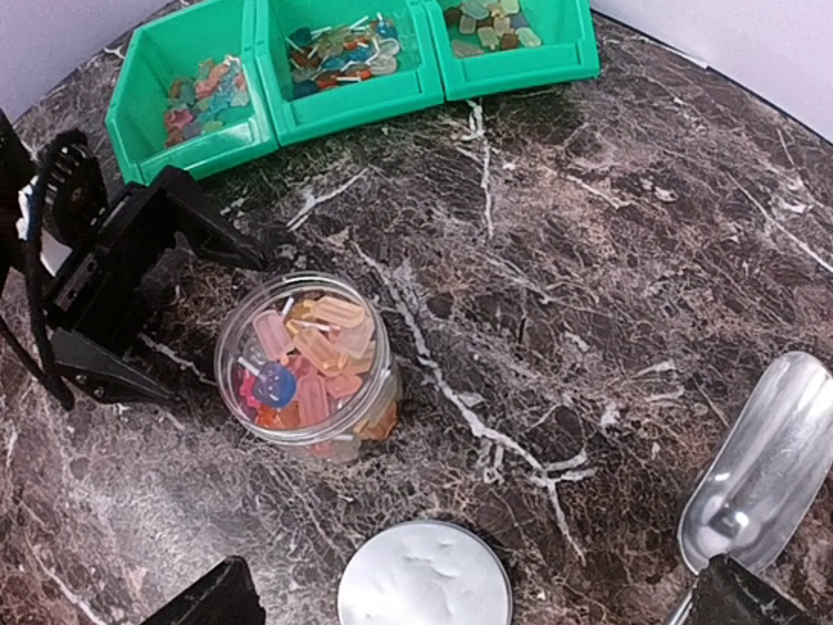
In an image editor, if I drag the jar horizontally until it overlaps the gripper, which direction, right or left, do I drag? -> Right
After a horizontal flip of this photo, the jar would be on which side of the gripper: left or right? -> Right
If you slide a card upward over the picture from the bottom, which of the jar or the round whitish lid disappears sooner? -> The round whitish lid
